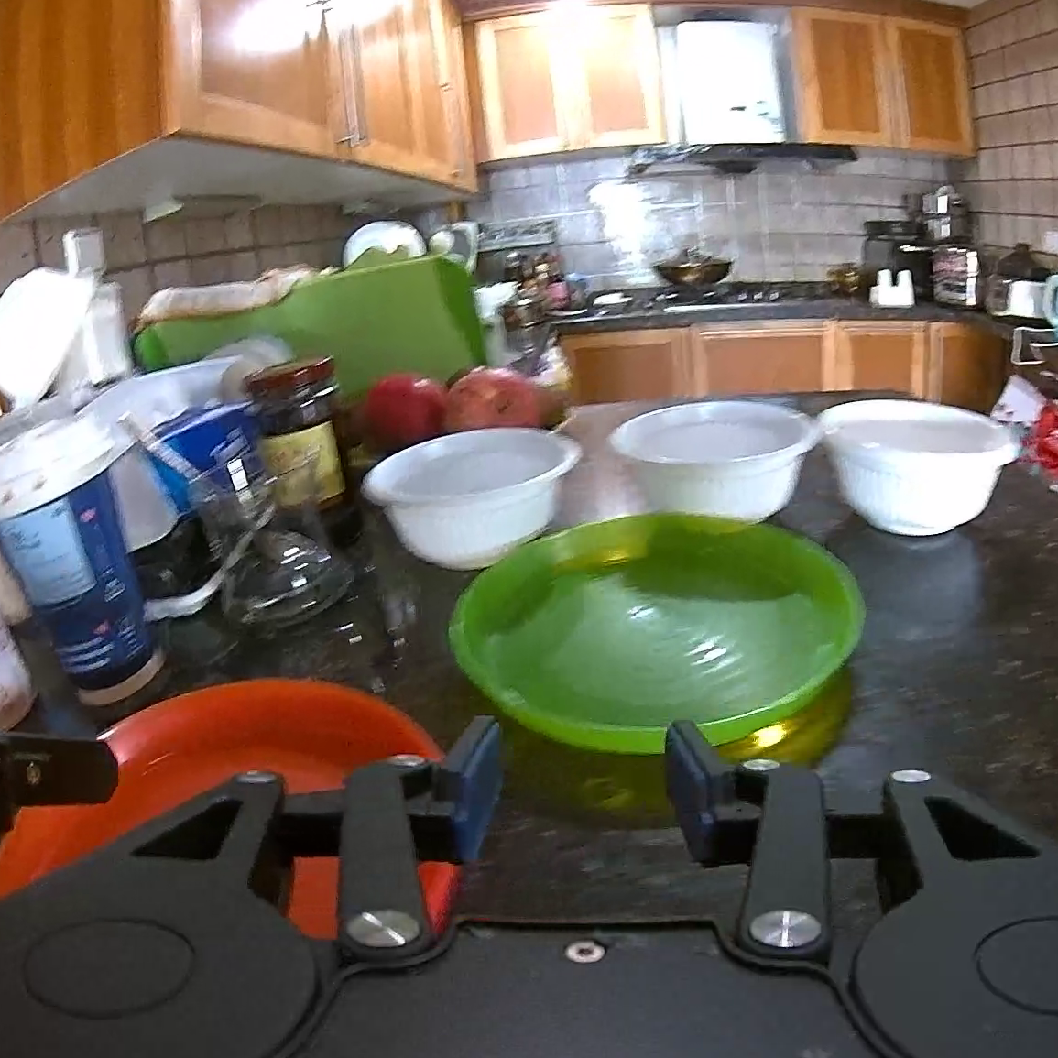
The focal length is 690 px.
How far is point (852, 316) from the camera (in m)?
2.432
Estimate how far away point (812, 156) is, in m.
2.276
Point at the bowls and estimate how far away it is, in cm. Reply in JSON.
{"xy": [473, 496], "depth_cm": 35.7}
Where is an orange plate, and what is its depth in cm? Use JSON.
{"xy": [242, 745], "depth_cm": 26.7}
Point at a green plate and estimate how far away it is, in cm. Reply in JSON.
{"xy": [654, 626], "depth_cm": 33.3}
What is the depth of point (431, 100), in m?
1.691
